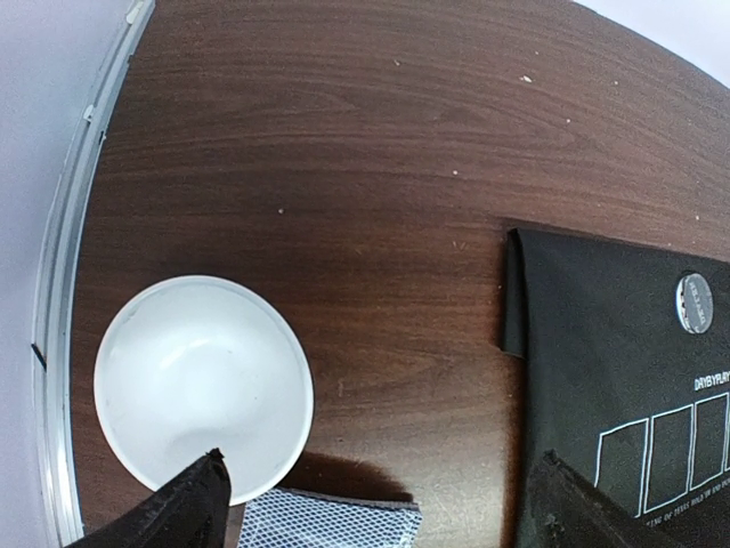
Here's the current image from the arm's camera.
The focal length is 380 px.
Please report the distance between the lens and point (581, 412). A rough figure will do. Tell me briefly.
It's 25 cm away.

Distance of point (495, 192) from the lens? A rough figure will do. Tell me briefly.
28 cm or so.

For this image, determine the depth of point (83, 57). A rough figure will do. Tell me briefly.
23 cm.

